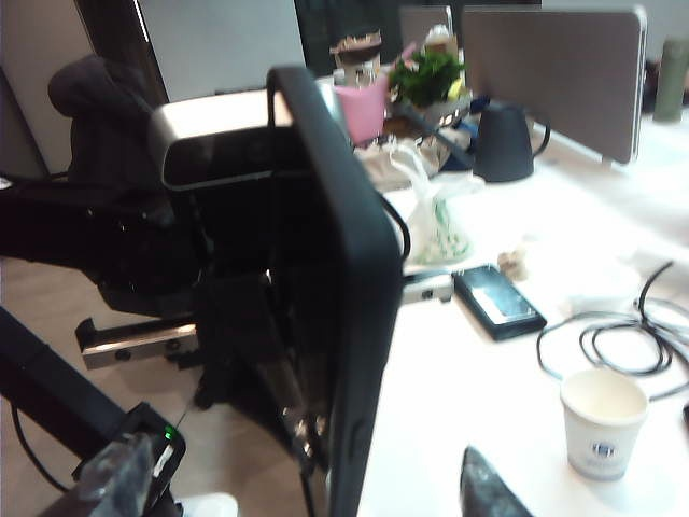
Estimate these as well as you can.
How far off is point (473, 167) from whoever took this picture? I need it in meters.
approx. 1.248 metres

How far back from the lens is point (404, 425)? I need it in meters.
approx. 0.582 metres

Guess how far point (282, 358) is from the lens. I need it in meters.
approx. 0.186 metres

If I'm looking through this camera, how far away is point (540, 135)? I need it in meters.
approx. 1.363 metres

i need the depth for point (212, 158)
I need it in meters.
approx. 0.178 metres

